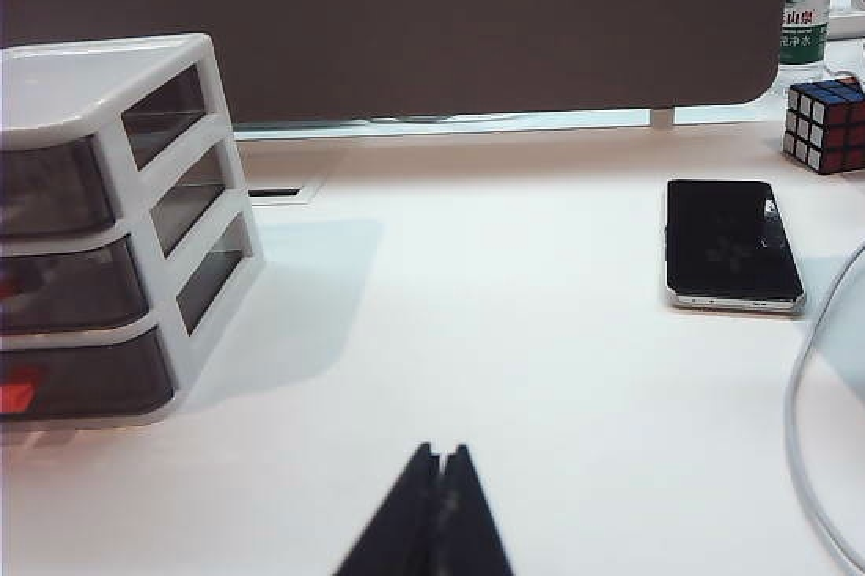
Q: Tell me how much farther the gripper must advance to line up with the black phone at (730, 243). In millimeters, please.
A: 318 mm
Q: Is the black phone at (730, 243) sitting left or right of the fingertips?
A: right
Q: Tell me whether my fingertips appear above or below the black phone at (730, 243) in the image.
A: below
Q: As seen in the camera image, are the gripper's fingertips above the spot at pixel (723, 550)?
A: yes
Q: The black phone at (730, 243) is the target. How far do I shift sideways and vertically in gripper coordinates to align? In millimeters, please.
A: 143 mm to the right, 185 mm down
